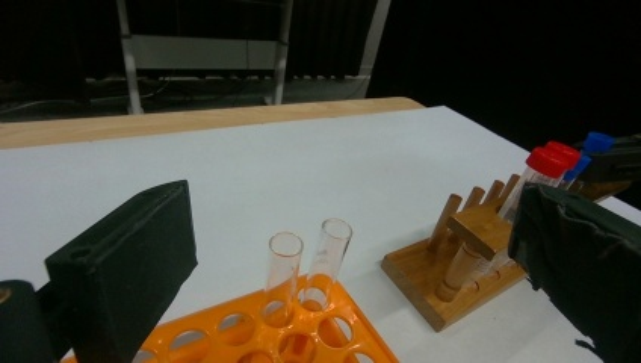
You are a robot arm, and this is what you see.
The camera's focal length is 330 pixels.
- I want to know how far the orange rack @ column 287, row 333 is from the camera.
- Approx. 16.5 cm.
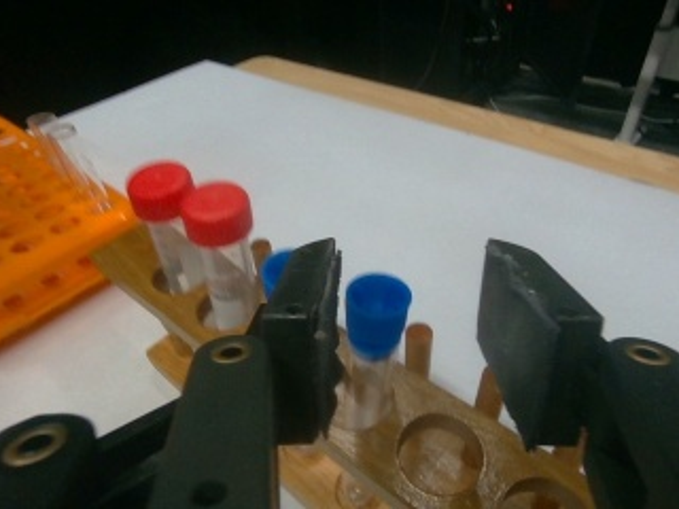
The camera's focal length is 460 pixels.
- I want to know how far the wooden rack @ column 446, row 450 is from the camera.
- Approx. 12.8 cm.
